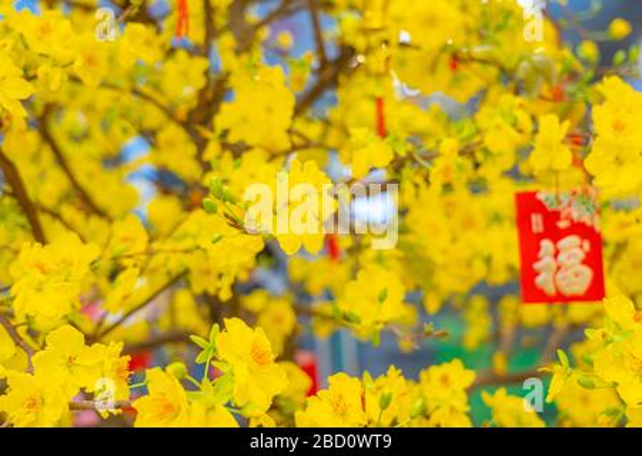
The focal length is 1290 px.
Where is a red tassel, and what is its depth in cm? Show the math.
Pixel: (380, 117)
Edge pixels: (378, 97), (383, 137)
Size in pixels = √((383 − 378)² + (137 − 97)²) = 40 px
True size ≈ 2.8 cm
Depth = focal length × true size ÷ size in pixels = 1290 × 2.8 ÷ 40 = 90.3 cm
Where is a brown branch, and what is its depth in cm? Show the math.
Pixel: (66, 166)
Edge pixels: (40, 118), (103, 217)
Size in pixels = √((103 − 40)² + (217 − 118)²) = 117 px
True size ≈ 10.0 cm
Depth = focal length × true size ÷ size in pixels = 1290 × 10.0 ÷ 117 = 110.3 cm
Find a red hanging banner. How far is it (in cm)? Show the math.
Pixel: (559, 247)
Edge pixels: (554, 193), (567, 301)
Size in pixels = √((567 − 554)² + (301 − 193)²) = 109 px
True size ≈ 6.9 cm
Depth = focal length × true size ÷ size in pixels = 1290 × 6.9 ÷ 109 = 81.7 cm
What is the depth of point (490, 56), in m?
0.927
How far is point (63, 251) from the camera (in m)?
0.805
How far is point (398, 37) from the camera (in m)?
0.934
